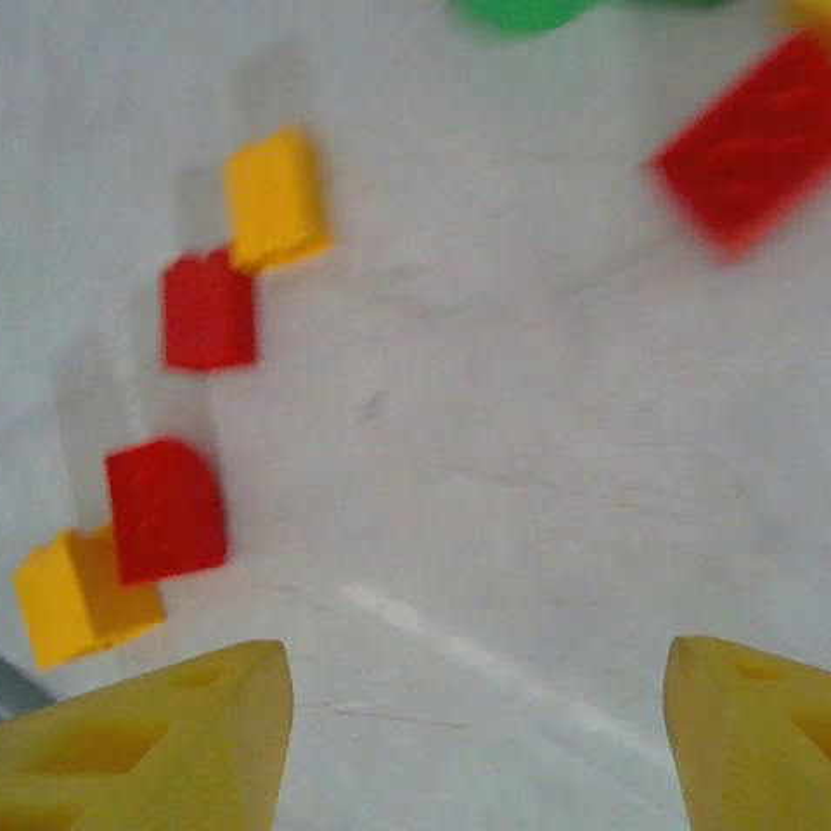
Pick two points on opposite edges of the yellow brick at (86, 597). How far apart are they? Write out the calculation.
True size ≈ 4.4 cm
Edge pixels: (64, 532), (104, 648)
Apparent size = √((104 − 64)² + (648 − 532)²) = 123 px
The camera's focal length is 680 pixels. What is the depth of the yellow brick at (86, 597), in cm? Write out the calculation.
Distance = focal length × true size ÷ apparent size = 680 × 4.4 ÷ 123 = 24.3 cm
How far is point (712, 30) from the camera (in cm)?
19.0
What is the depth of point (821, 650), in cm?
17.4
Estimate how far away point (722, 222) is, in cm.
16.4
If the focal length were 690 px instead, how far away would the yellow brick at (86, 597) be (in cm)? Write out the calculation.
Distance = focal length × true size ÷ apparent size = 690 × 4.4 ÷ 123 = 24.7 cm
